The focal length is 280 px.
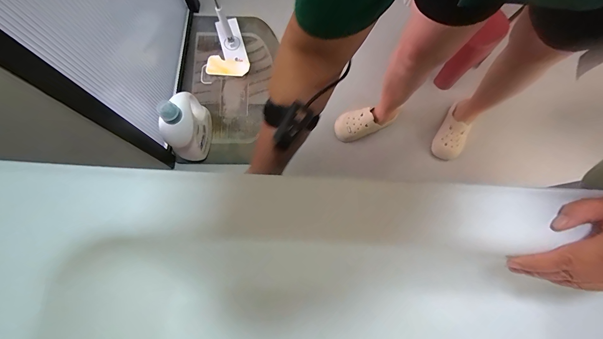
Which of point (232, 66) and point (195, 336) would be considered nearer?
point (195, 336)

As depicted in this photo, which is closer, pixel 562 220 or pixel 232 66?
pixel 562 220

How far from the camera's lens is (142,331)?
357mm

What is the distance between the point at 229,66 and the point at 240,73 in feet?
0.198

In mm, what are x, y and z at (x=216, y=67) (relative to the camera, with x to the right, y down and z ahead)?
(-359, -429, 1188)

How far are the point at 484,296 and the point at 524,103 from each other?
112.1 centimetres

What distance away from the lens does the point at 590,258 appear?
0.270 meters

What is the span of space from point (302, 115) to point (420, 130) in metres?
1.098

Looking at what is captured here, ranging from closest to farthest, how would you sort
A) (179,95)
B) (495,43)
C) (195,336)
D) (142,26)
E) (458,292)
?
(195,336) → (458,292) → (179,95) → (495,43) → (142,26)

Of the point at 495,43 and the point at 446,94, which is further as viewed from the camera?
the point at 446,94

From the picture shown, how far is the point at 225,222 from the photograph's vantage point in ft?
0.980

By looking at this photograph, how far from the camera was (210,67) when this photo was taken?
3.897 ft

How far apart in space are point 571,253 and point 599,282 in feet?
0.128

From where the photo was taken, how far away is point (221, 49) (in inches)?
47.89

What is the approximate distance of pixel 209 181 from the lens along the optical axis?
0.948 ft

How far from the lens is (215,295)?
1.284ft

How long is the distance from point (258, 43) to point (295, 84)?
3.249ft

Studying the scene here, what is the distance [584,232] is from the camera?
0.296m

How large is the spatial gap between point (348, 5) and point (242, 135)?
2.934 feet

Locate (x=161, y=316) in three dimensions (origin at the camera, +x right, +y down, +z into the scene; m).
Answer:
(-0.182, 0.191, 0.368)

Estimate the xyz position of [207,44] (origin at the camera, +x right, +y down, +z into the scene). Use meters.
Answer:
(-0.419, -0.556, 1.261)

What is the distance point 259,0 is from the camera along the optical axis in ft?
4.255

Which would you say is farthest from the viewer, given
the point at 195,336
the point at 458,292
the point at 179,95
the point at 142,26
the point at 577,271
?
the point at 142,26
